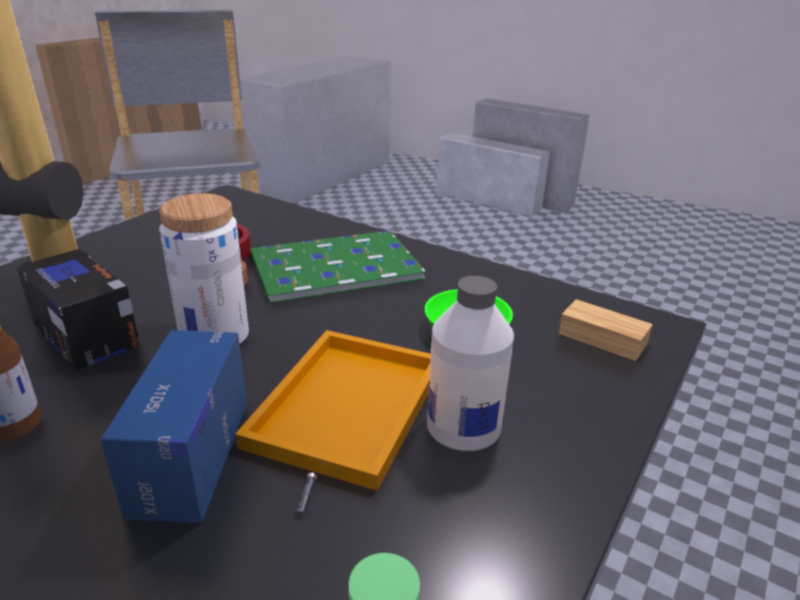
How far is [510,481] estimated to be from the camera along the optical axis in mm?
492

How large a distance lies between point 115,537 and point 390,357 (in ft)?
0.94

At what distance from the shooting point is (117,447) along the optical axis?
41.5 cm

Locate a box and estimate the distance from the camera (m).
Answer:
[79,307], 0.580 m

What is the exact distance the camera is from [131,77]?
6.772 feet

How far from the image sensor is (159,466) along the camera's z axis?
0.42 metres

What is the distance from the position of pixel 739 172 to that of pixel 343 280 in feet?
8.87

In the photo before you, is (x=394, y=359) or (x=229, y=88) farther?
(x=229, y=88)

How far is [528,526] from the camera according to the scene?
1.491 feet

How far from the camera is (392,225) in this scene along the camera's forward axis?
2688 millimetres

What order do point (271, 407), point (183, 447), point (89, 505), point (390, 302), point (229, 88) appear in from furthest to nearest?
point (229, 88) → point (390, 302) → point (271, 407) → point (89, 505) → point (183, 447)

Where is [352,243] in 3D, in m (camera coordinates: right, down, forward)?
(-0.064, -0.076, 0.845)

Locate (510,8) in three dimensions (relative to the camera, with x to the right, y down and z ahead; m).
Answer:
(0.527, -1.389, 2.985)

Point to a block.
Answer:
[605, 329]

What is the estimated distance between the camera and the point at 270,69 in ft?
12.27

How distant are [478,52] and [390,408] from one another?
2937 mm

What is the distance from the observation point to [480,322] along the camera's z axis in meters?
0.47

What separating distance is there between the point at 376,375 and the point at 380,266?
218 mm
